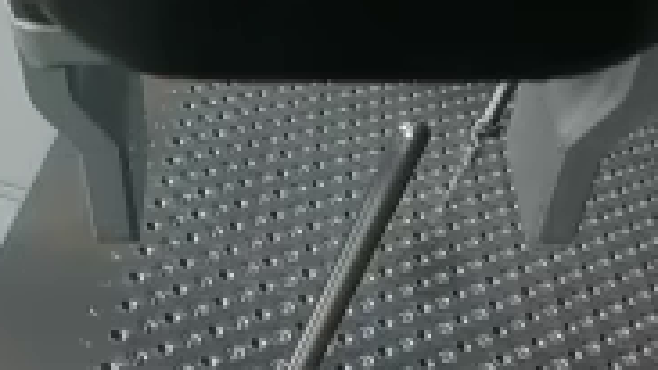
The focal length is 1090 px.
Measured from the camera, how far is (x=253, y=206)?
566 mm

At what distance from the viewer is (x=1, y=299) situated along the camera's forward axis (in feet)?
1.482

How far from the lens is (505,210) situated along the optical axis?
65.0 cm

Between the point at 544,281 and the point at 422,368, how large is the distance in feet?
0.403

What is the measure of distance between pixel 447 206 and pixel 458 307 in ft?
0.297

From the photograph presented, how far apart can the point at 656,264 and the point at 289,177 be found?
0.739 ft

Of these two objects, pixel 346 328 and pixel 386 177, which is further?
pixel 346 328

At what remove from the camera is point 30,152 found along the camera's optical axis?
4.848 ft

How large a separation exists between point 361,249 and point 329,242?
0.595 ft

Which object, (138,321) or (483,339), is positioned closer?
(138,321)

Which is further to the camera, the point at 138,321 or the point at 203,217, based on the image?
the point at 203,217

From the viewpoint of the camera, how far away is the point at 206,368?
1.511ft

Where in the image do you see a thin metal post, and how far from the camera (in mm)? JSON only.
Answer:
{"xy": [343, 299], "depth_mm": 398}

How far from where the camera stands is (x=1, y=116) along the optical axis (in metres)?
1.449

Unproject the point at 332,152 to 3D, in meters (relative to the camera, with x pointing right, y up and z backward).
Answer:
(0.002, 0.019, -0.637)

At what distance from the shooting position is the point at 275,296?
20.22 inches

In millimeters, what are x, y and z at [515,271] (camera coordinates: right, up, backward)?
(101, -47, -600)

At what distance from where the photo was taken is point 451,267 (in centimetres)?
58.3
